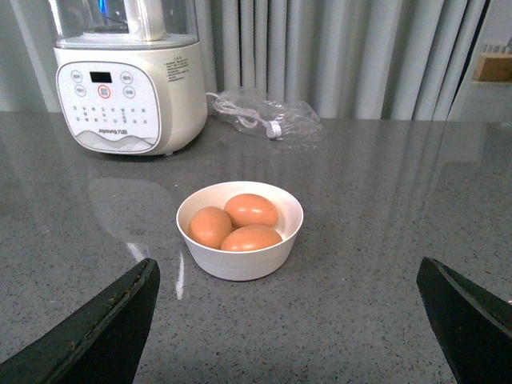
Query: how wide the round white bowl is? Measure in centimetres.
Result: around 11.0cm
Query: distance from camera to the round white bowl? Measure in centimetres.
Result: around 26.7cm
